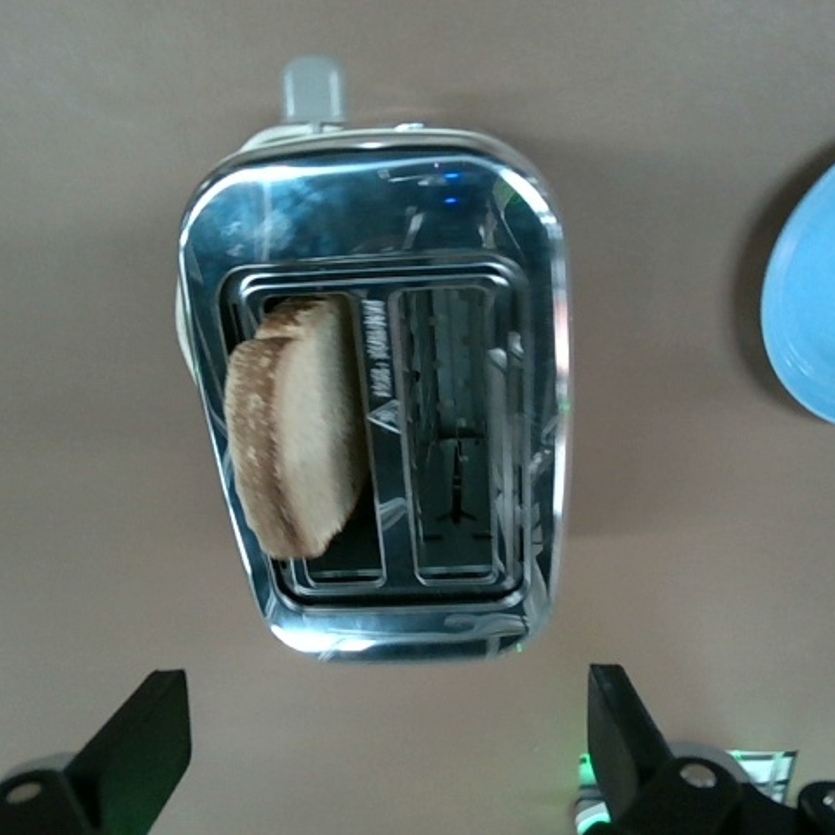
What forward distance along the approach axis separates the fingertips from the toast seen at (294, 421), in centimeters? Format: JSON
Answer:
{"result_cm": 10}
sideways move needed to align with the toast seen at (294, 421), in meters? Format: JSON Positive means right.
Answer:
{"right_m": -0.04}
